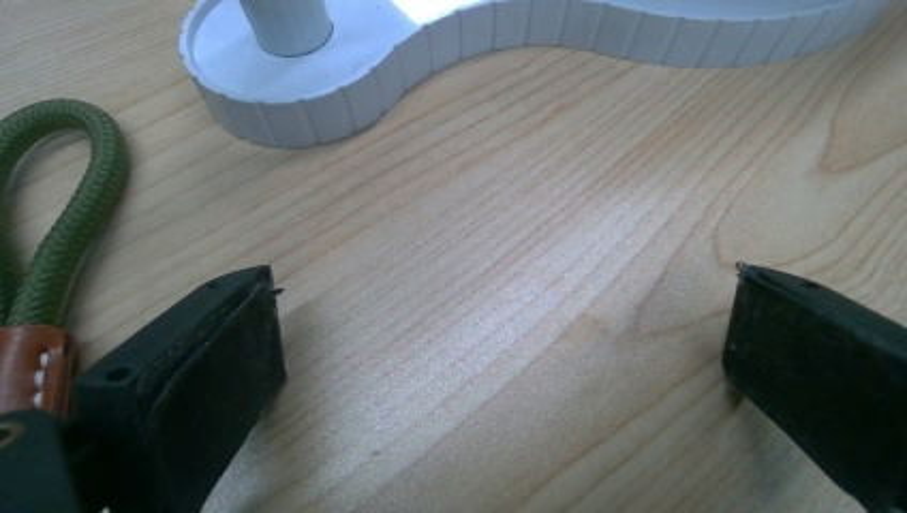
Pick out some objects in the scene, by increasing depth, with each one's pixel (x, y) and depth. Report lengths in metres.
- green rope loop: [39, 298]; 0.094 m
- gray plastic stand: [289, 73]; 0.115 m

